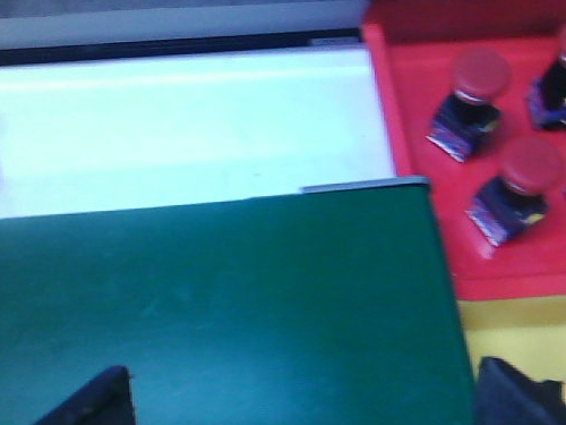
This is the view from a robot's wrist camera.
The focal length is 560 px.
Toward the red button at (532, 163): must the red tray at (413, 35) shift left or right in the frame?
right
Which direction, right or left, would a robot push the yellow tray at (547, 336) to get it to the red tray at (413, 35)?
left
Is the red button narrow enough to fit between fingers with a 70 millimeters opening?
yes
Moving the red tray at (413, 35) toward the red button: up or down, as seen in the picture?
down
